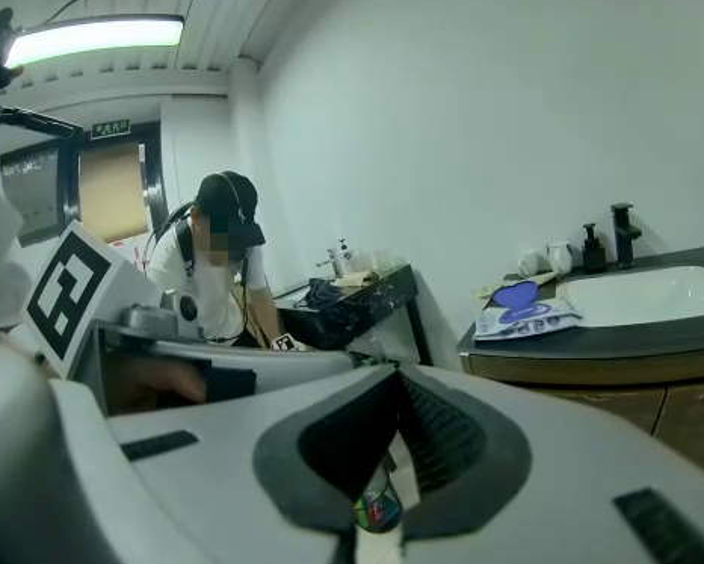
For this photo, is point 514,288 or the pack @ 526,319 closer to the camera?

pack @ 526,319

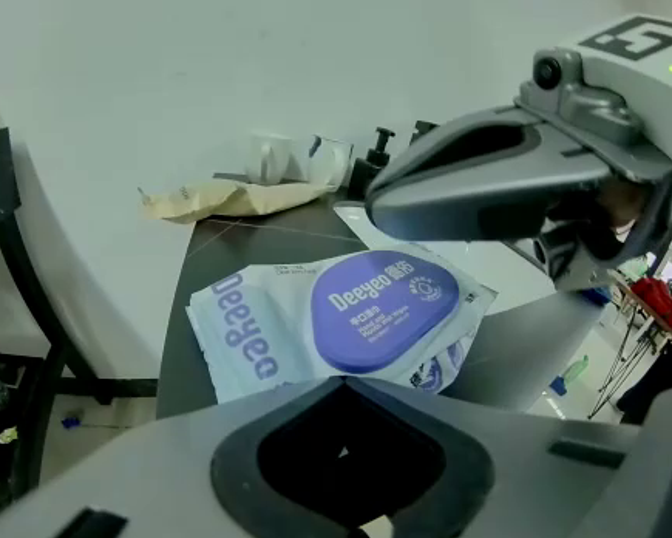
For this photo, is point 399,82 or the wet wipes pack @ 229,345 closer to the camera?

wet wipes pack @ 229,345

